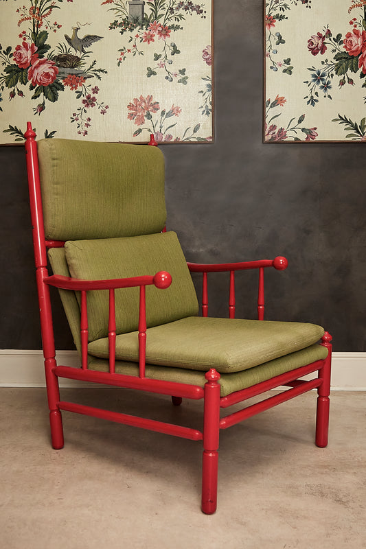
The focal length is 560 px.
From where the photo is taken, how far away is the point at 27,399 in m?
2.60

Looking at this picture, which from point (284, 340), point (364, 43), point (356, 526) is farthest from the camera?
point (364, 43)

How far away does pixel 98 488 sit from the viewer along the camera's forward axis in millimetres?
1698

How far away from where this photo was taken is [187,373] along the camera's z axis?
5.23 feet

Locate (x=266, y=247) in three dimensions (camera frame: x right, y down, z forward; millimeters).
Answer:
(406, -132, 2697)

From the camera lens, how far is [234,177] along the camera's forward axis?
2676 mm

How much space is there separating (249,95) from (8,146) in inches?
47.3

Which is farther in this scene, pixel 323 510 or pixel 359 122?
pixel 359 122

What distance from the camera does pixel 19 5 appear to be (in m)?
2.64

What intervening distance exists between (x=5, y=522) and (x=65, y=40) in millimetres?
2115

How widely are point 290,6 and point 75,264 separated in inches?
64.1

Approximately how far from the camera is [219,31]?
8.55 ft

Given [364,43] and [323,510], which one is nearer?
[323,510]

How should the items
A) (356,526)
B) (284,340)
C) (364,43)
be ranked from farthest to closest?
(364,43) → (284,340) → (356,526)

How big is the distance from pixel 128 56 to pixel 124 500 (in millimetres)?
1964

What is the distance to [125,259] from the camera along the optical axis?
6.75 ft

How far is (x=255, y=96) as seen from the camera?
2629mm

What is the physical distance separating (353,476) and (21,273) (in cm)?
183

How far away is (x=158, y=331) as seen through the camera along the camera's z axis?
1867mm

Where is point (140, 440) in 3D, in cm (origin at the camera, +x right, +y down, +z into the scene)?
(-16, 62, 208)

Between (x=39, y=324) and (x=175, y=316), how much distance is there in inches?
38.1

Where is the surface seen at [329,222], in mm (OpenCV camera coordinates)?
(707, -249, 2674)

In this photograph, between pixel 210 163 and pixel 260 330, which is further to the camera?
pixel 210 163
